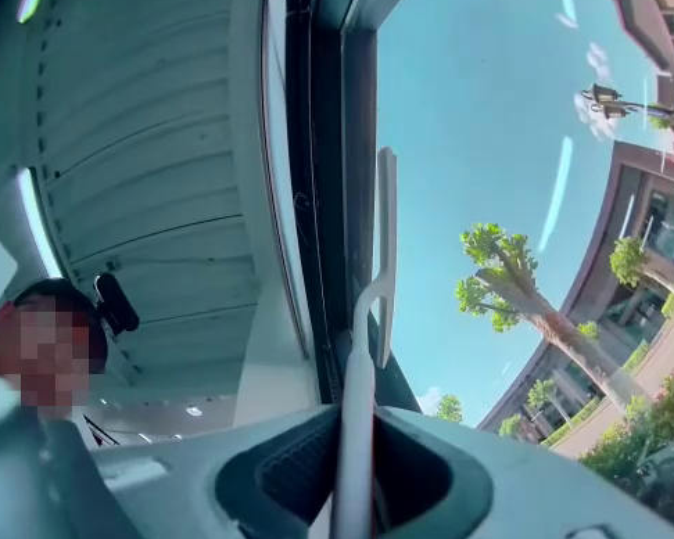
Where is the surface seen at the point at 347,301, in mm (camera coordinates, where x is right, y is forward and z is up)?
(28, 561, -86)

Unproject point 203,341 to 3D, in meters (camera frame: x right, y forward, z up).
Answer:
(-1.207, 1.656, -0.599)

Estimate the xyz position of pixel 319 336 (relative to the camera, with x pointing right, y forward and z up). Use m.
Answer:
(-0.049, 0.552, -0.180)

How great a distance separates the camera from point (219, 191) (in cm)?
125.5

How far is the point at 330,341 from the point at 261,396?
0.792 ft

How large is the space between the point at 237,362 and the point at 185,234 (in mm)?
1221

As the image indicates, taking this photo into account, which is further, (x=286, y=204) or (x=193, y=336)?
(x=193, y=336)

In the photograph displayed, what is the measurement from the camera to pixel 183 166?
1154 millimetres

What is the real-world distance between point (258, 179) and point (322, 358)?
98.4 cm

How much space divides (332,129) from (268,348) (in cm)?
62.5

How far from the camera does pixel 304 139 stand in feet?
1.169

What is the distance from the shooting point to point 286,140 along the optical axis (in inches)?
14.57

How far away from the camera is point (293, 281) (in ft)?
1.548

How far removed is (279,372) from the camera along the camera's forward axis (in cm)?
55.6

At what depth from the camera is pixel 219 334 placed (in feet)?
5.430

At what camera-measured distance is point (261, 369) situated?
0.570m

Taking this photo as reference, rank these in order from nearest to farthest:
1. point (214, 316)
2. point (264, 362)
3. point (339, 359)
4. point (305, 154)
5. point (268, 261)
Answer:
point (305, 154) < point (339, 359) < point (264, 362) < point (268, 261) < point (214, 316)

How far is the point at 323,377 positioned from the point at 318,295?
21.2 centimetres

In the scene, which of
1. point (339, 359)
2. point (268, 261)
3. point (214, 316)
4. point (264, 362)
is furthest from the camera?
point (214, 316)

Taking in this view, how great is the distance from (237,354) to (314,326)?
5.306 feet

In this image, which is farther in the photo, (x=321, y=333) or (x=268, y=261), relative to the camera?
(x=268, y=261)

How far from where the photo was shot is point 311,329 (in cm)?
54.6
